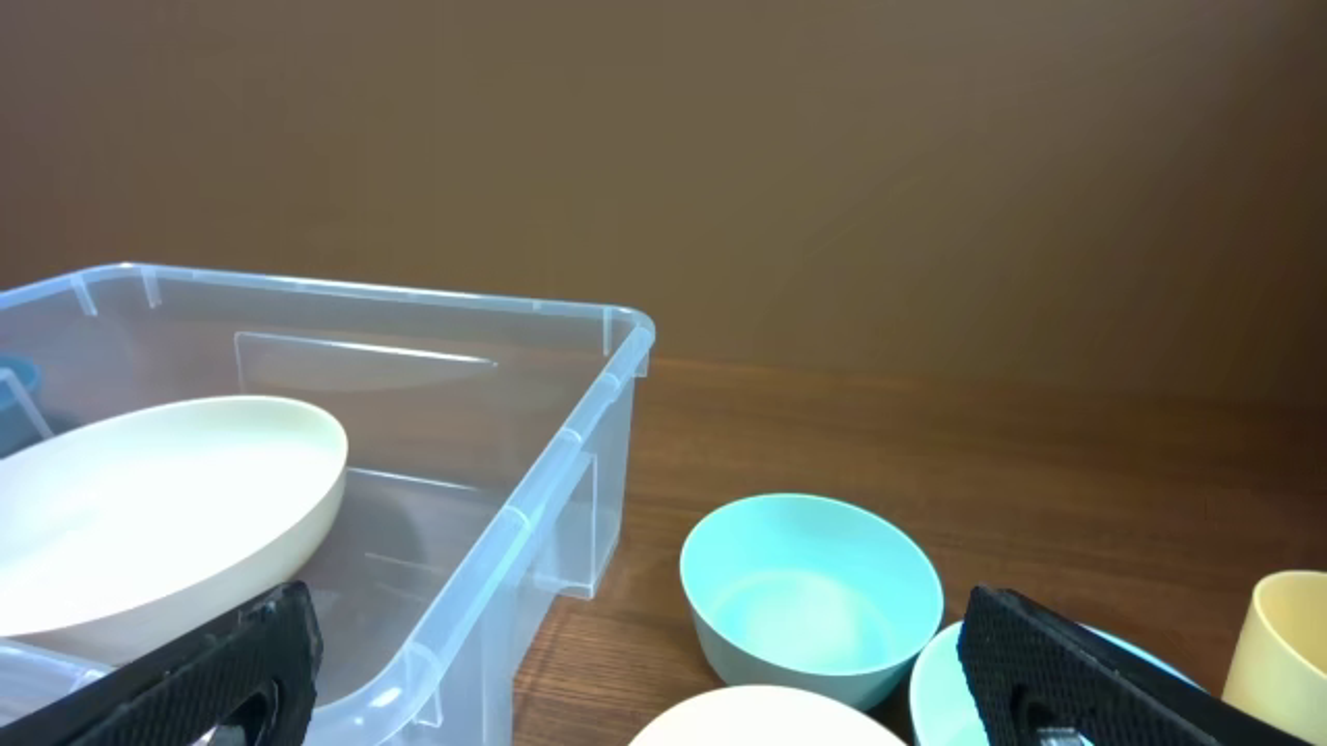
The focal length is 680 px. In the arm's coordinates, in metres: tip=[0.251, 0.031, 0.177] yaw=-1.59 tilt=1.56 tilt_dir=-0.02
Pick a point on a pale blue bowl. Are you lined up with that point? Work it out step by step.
Pale blue bowl: pixel (809, 579)
Going straight down, the gripper lands: below the picture
Error right in the picture ≈ 0.083 m
Error up in the picture ≈ 0.211 m
Picture right, in the arm's axes = (cos(yaw), sin(yaw)) = (cos(-1.59), sin(-1.59)) = (-0.019, -1.000)
Picture up, in the arm's axes = (-sin(yaw), cos(yaw)) = (1.000, -0.019)
Move = error right * picture right + error up * picture up = 0.083 * (-0.019, -1.000) + 0.211 * (1.000, -0.019) = (0.209, -0.087) m
New position = tip + move = (0.251, 0.031) + (0.209, -0.087) = (0.460, -0.056) m
Length of the move = sqrt(0.209^2 + (-0.087)^2) = 0.226 m
Lined up (within 0.02 m)? 0.226 >= 0.02, so no
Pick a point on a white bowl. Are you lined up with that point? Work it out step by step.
White bowl: pixel (168, 506)
Going straight down, the gripper lands: below the picture
Error right in the picture ≈ -0.281 m
Error up in the picture ≈ 0.239 m
Picture right, in the arm's axes = (cos(yaw), sin(yaw)) = (cos(-1.59), sin(-1.59)) = (-0.019, -1.000)
Picture up, in the arm's axes = (-sin(yaw), cos(yaw)) = (1.000, -0.019)
Move = error right * picture right + error up * picture up = -0.281 * (-0.019, -1.000) + 0.239 * (1.000, -0.019) = (0.244, 0.276) m
New position = tip + move = (0.251, 0.031) + (0.244, 0.276) = (0.495, 0.307) m
Length of the move = sqrt(0.244^2 + 0.276^2) = 0.368 m
Lined up (within 0.02 m)? 0.368 >= 0.02, so no
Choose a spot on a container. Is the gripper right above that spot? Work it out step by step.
Container: pixel (477, 384)
Going straight down, the gripper lands: below the picture
Error right in the picture ≈ -0.111 m
Error up in the picture ≈ 0.293 m
Picture right, in the arm's axes = (cos(yaw), sin(yaw)) = (cos(-1.59), sin(-1.59)) = (-0.019, -1.000)
Picture up, in the arm's axes = (-sin(yaw), cos(yaw)) = (1.000, -0.019)
Move = error right * picture right + error up * picture up = -0.111 * (-0.019, -1.000) + 0.293 * (1.000, -0.019) = (0.295, 0.105) m
New position = tip + move = (0.251, 0.031) + (0.295, 0.105) = (0.546, 0.136) m
Length of the move = sqrt(0.295^2 + 0.105^2) = 0.313 m
Lined up (within 0.02 m)? 0.313 >= 0.02, so no
